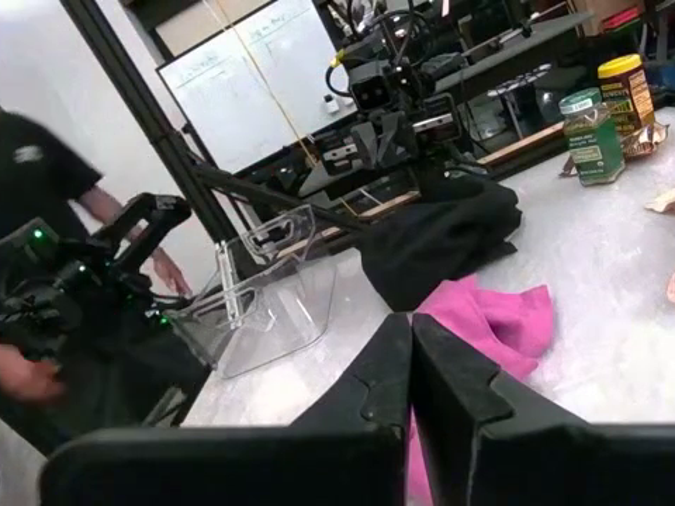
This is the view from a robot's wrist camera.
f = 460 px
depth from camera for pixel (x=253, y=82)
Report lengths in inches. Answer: Roughly 87.3in.
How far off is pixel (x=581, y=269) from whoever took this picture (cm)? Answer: Roughly 40.7cm.
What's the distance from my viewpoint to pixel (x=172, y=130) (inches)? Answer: Roughly 27.7in.
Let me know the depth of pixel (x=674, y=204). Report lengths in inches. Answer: Roughly 16.0in.
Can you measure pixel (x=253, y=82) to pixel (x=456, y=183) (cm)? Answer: Roughly 191.5cm.
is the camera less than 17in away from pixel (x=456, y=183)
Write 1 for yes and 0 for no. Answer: 0
